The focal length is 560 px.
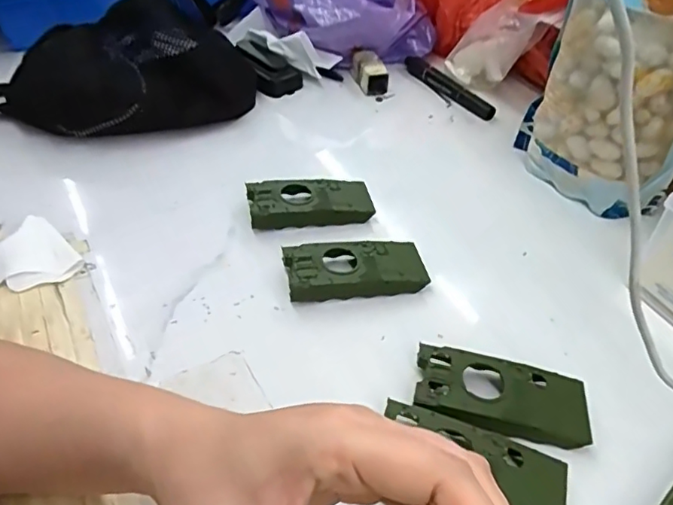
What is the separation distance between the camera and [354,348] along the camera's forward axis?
386 millimetres

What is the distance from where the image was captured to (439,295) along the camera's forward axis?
42.2 centimetres

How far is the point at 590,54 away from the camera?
465 millimetres

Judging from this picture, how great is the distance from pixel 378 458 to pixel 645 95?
1.282 feet

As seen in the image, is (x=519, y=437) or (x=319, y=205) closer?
(x=519, y=437)

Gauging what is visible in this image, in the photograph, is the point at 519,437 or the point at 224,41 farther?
the point at 224,41

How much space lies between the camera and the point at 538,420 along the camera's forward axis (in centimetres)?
33.3

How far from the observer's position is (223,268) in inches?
17.02

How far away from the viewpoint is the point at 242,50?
652 millimetres

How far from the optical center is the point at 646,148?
0.467 metres

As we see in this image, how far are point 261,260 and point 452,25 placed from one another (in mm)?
422

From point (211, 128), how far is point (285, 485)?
1.501 ft

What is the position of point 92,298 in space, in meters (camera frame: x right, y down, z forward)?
(-0.176, 0.033, 0.401)

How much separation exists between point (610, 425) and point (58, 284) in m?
0.382

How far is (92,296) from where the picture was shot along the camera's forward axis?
15.83 inches

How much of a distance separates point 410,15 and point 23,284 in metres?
0.521

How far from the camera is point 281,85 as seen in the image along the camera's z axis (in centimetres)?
64.3

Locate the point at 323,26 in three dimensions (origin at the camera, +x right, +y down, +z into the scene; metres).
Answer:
(-0.015, -0.251, 0.636)

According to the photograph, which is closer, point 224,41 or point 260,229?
point 260,229

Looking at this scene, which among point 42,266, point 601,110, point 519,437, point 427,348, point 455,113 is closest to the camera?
point 519,437

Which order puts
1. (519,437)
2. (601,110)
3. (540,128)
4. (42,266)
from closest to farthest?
(519,437), (42,266), (601,110), (540,128)

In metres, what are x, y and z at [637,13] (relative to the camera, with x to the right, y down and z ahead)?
(0.225, -0.179, 0.433)

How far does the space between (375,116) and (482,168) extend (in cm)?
13.9
